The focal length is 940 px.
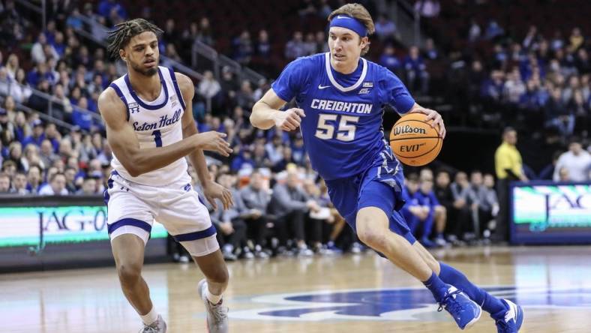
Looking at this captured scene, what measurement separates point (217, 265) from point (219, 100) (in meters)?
13.2

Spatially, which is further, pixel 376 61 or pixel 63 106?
pixel 376 61

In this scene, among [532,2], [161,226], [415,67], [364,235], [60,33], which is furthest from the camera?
[532,2]

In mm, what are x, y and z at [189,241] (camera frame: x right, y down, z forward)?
(-716, 509, 6324)

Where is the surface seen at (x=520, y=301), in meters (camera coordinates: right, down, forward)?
(2.07, 1.24, 8.61)

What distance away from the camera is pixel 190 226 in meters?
6.29

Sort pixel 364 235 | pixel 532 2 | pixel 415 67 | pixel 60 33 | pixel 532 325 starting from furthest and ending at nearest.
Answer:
pixel 532 2, pixel 415 67, pixel 60 33, pixel 532 325, pixel 364 235

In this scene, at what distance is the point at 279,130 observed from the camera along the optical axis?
59.4ft

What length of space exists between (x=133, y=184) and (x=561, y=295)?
4786 millimetres

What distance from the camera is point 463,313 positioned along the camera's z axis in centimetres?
562

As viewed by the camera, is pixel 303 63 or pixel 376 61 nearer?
pixel 303 63

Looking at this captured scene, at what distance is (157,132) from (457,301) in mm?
2211

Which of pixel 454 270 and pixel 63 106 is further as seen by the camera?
pixel 63 106

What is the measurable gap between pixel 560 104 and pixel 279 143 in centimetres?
688

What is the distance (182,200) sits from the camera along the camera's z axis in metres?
6.24

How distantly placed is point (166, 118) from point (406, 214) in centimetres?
1118

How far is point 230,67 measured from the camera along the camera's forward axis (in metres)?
20.9

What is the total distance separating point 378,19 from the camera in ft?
83.4

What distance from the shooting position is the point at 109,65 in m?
17.6

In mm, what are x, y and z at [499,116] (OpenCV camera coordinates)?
(4704, -1152, 21641)

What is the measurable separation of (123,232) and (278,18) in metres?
19.0

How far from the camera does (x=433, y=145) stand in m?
6.28

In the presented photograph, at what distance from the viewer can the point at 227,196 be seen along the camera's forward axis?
6.40 m
